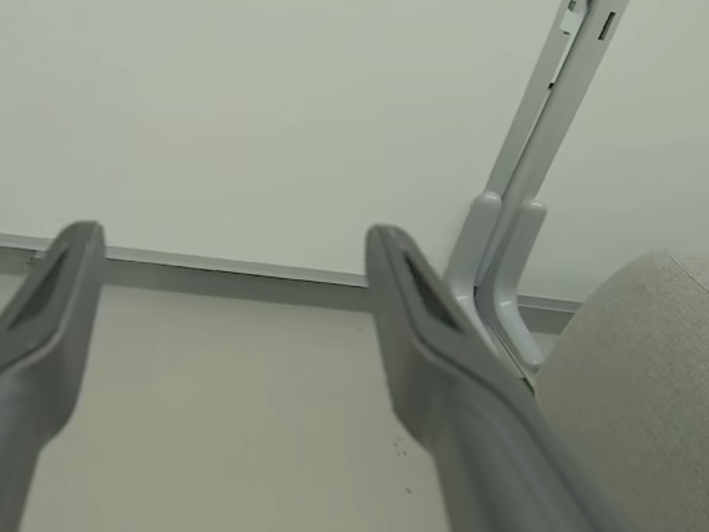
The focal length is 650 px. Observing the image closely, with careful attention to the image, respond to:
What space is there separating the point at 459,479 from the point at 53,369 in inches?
1.99

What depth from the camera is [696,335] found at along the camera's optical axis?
2.061 feet

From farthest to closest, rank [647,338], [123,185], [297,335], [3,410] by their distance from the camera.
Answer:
1. [297,335]
2. [123,185]
3. [647,338]
4. [3,410]

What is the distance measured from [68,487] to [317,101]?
0.522m

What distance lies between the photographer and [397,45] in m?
0.791

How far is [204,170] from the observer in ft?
2.678

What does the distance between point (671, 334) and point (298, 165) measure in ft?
1.452

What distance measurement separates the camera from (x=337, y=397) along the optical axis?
860 mm

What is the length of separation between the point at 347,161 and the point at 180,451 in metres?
0.416

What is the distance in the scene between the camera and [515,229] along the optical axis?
97.2cm

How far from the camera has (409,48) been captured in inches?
31.39

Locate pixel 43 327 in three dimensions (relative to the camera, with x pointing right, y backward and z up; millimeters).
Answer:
(-40, -79, -8)

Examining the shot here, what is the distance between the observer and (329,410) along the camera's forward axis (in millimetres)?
836

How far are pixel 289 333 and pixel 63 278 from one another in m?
0.855

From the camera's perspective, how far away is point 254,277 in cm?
101.9

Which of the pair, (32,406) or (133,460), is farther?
(133,460)

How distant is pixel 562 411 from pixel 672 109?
45.2cm

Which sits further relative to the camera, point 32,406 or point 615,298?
point 615,298

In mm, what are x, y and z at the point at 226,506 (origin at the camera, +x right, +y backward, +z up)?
(-131, -677, -247)

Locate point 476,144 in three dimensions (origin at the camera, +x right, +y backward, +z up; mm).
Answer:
(157, -900, 162)

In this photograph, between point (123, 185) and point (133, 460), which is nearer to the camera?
point (133, 460)

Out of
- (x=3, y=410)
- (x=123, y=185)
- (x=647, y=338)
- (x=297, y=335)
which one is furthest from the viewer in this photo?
(x=297, y=335)

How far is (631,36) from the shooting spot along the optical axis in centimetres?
86.4
